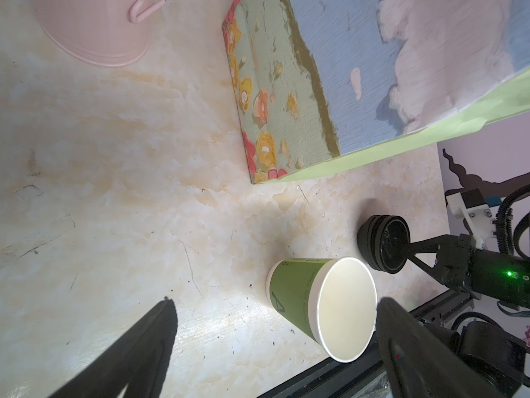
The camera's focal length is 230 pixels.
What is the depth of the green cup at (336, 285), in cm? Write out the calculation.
True size ≈ 8.8 cm
Edge pixels: (300, 329), (359, 259)
Apparent size = sqrt((359 - 300)^2 + (329 - 259)^2) = 92 px
Distance = focal length * true size / apparent size = 230 * 8.8 / 92 = 22.0 cm
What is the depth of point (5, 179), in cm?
18.4
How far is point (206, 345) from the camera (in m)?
0.250
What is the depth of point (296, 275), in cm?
25.1
